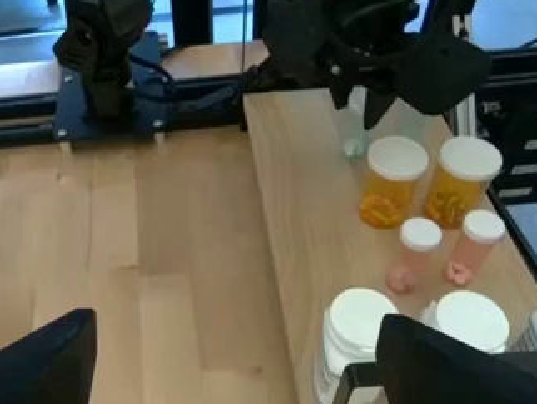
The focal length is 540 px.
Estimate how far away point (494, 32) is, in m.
2.077
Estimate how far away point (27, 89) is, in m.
0.684
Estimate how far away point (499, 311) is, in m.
0.303
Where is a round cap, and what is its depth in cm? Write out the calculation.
Pixel: (397, 161)
Opposite edges: (370, 145), (424, 171)
Apparent size = √((424 - 370)² + (171 - 145)²) = 60 px
True size ≈ 4.5 cm
Depth = focal length · true size / apparent size = 540 · 4.5 / 60 = 40.5 cm
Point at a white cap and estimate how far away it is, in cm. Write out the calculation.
Pixel: (482, 224)
Opposite edges: (462, 227), (504, 227)
Apparent size = 504 - 462 = 42 px
True size ≈ 2.8 cm
Depth = focal length · true size / apparent size = 540 · 2.8 / 42 = 36.0 cm
